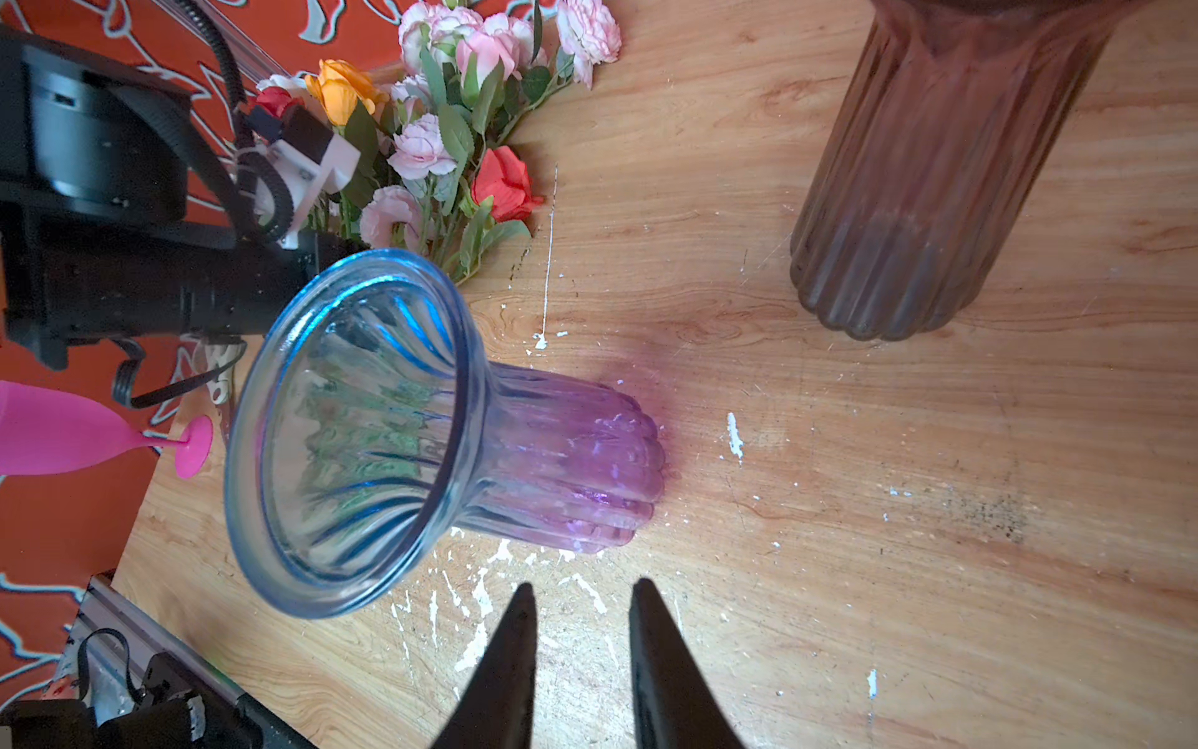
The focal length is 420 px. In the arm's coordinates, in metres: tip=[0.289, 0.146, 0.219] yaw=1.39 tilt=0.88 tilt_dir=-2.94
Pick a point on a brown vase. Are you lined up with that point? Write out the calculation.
Brown vase: pixel (941, 162)
Spot straight below the gripper: (717, 551)
Error right in the image ~ 0.111 m
Error up in the image ~ 0.132 m
Image right, in the arm's axes = (cos(yaw), sin(yaw)) = (cos(1.39), sin(1.39)) = (0.180, 0.984)
Image up, in the arm's axes = (-sin(yaw), cos(yaw)) = (-0.984, 0.180)
Move = error right * image right + error up * image up = 0.111 * (0.180, 0.984) + 0.132 * (-0.984, 0.180) = (-0.110, 0.133) m
Target = tip + move = (0.289, 0.146) + (-0.110, 0.133) = (0.179, 0.279) m
Distance to move = sqrt((-0.110)**2 + 0.133**2) = 0.173 m
Lined up (within 0.02 m)? 0.173 >= 0.02, so no
